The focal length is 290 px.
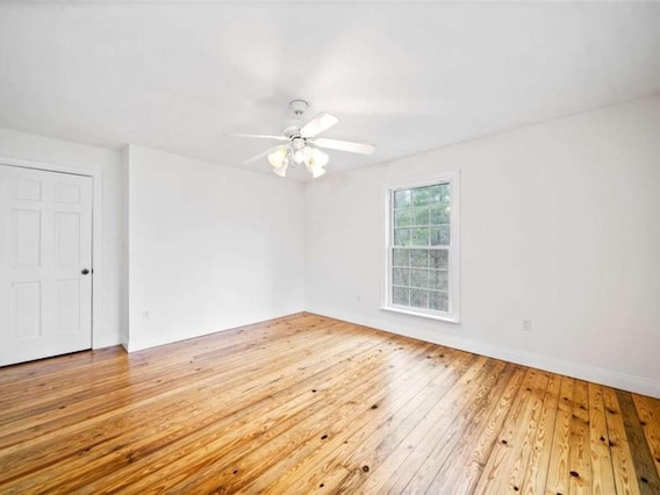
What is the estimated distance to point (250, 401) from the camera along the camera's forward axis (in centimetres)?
238

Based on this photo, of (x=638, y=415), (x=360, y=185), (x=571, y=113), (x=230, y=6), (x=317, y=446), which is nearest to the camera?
(x=230, y=6)

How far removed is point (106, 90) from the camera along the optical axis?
221 cm

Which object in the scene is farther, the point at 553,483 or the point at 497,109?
the point at 497,109

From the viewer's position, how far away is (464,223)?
3.66 metres

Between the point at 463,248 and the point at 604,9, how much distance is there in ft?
7.91

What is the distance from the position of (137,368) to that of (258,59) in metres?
3.17

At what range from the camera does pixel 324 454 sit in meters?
1.80

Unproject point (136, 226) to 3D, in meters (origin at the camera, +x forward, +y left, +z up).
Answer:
(3.52, 2.47, 0.27)

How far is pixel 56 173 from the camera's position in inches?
127

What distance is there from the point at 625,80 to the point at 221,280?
480 centimetres

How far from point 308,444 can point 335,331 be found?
2465 mm

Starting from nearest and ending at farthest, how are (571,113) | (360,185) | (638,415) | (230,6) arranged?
(230,6), (638,415), (571,113), (360,185)

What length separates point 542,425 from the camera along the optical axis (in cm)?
215

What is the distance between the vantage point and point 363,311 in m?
4.73

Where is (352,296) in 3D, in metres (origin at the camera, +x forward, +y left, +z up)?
(4.88, -0.36, -0.83)

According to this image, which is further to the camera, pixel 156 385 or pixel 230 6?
pixel 156 385

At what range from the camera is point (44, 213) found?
10.3 feet

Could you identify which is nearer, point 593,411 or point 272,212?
point 593,411

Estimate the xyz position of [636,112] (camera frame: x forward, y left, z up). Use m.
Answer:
(2.68, -2.66, 1.18)

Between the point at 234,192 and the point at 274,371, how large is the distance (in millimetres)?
2841

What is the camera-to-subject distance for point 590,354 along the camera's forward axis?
288cm

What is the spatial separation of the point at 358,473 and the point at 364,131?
2.96m
